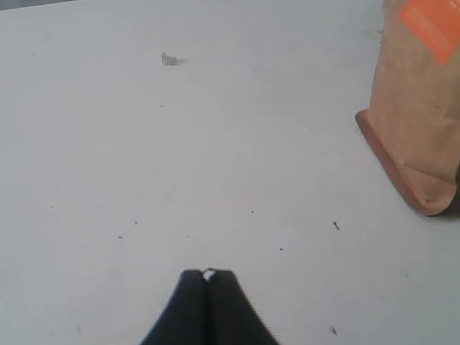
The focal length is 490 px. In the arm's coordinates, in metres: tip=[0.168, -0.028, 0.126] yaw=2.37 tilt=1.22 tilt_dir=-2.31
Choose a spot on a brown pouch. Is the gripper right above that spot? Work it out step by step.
Brown pouch: pixel (439, 124)
Spot straight below the gripper: below the image
Error right in the image ≈ 0.131 m
Error up in the image ≈ 0.166 m
Image right, in the arm's axes = (cos(yaw), sin(yaw)) = (cos(2.37), sin(2.37)) = (-0.717, 0.697)
Image up, in the arm's axes = (-sin(yaw), cos(yaw)) = (-0.697, -0.717)
Move = error right · image right + error up · image up = 0.131 · (-0.717, 0.697) + 0.166 · (-0.697, -0.717) = (-0.210, -0.028) m
Target = tip + move = (0.168, -0.028) + (-0.210, -0.028) = (-0.042, -0.056) m
Distance to move = √((-0.210)² + (-0.028)²) = 0.212 m
Lined up (within 0.02 m)? 0.212 ≥ 0.02, so no
